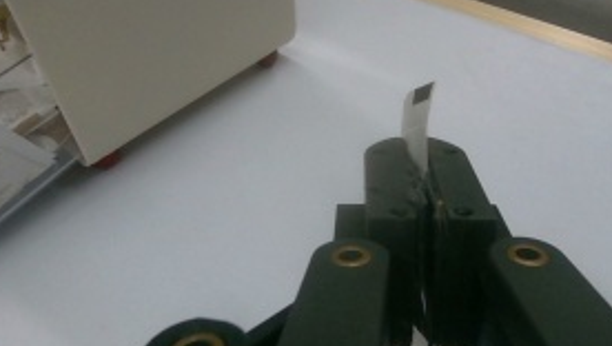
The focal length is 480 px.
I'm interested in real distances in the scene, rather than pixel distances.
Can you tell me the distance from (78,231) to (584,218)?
25.4 centimetres

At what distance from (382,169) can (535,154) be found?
215mm

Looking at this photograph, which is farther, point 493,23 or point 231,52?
point 493,23

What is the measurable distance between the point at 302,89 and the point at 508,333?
10.51 inches

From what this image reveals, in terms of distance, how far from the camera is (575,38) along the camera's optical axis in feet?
1.264

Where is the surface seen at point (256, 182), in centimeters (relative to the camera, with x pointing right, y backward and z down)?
(-2.6, -26.3, 0.5)

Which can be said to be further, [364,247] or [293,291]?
[293,291]

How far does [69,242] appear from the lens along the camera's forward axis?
0.795ft

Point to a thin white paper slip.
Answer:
(417, 114)

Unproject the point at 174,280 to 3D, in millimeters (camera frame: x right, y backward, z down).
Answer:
(-58, -226, 47)

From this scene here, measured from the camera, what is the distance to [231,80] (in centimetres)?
32.4

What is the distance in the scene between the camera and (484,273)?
0.070 m

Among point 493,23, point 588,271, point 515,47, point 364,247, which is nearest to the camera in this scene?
point 364,247

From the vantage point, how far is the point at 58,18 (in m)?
0.202

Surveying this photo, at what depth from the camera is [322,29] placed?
36.5cm

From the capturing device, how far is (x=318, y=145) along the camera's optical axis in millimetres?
282

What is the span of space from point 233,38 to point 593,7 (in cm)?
172.2

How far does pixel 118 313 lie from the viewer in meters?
0.217
